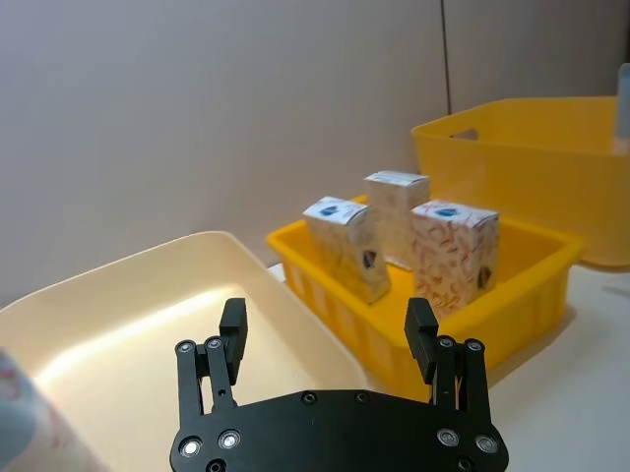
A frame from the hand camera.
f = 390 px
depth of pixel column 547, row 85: 66.6 centimeters
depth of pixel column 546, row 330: 30.8 centimeters
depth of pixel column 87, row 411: 33.8 centimeters
